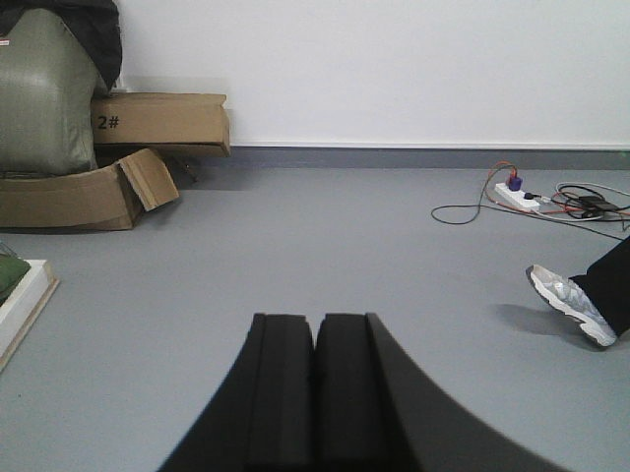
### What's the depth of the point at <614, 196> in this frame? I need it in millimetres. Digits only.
2145

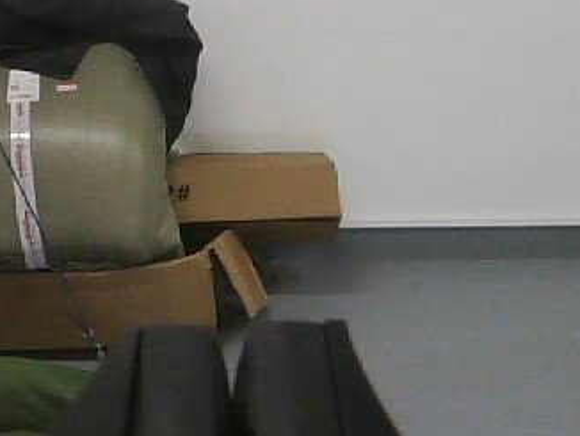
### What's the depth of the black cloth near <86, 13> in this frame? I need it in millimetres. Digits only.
2092

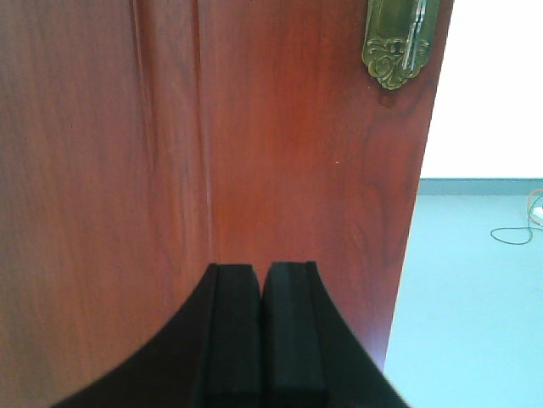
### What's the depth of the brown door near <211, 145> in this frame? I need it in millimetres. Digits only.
440

